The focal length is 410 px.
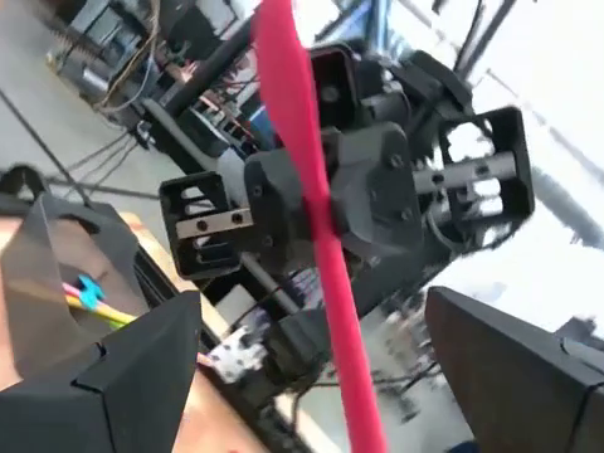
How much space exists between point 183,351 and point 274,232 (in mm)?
110

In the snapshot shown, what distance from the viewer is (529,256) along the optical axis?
167.44 inches

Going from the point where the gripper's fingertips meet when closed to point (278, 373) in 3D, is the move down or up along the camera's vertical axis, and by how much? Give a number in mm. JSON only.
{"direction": "down", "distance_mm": 180}

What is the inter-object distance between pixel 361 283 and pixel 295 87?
1.549ft

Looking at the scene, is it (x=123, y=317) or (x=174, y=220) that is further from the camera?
(x=123, y=317)

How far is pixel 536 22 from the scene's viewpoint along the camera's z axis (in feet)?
11.210

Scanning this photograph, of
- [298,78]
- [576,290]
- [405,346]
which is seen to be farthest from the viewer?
[405,346]

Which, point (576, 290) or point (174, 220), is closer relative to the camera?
point (174, 220)

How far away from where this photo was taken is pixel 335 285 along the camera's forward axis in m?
0.124

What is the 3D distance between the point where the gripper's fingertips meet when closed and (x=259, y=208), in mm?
92

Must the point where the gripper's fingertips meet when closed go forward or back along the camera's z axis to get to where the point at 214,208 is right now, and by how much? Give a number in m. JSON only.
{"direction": "forward", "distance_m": 0.115}

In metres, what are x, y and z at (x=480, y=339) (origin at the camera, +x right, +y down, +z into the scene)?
(0.036, 0.023, 0.085)

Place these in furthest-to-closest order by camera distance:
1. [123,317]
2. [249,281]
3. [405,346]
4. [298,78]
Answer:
1. [405,346]
2. [249,281]
3. [123,317]
4. [298,78]

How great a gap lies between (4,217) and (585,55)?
165.38 inches

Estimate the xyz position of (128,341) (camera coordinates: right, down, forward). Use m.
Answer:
(-0.032, 0.021, 0.072)

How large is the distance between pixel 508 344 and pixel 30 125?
317.9cm

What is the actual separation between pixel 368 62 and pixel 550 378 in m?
0.190

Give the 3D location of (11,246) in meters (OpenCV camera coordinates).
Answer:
(-0.299, 0.020, 0.397)

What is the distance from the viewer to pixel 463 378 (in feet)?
0.301

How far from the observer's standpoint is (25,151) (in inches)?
90.74

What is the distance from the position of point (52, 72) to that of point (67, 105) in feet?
2.097

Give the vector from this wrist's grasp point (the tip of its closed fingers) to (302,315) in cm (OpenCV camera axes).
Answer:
(-0.2, 10.1, 44.7)

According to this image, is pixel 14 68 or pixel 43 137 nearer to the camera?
pixel 43 137

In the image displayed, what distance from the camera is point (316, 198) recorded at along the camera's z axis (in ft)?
0.424

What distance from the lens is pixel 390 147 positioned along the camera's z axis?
0.607 ft

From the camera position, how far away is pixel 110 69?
14.688ft

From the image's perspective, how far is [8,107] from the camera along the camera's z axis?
2524mm
